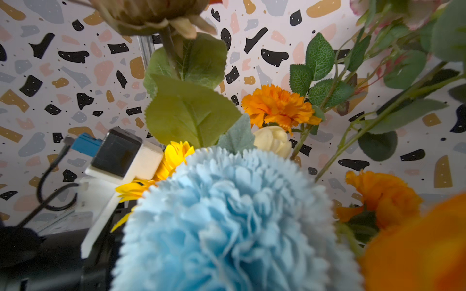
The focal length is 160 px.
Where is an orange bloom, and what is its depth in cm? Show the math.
Position in the image: (270, 105)
Edges: (241, 103), (313, 113)
Apparent span = sqrt((313 - 241)**2 + (113 - 103)**2) = 73 px
Physical span ~ 6.9 cm
Depth = focal length * physical span / apparent span = 160 * 6.9 / 73 = 15.1 cm
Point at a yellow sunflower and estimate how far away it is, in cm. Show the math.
Position in the image: (177, 152)
Edges: (119, 201), (188, 144)
Apparent span = sqrt((188 - 119)**2 + (201 - 144)**2) = 89 px
Physical span ~ 7.1 cm
Depth = focal length * physical span / apparent span = 160 * 7.1 / 89 = 12.8 cm
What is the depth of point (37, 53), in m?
0.375
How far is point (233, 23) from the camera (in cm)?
36.5
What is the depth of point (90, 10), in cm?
41.8
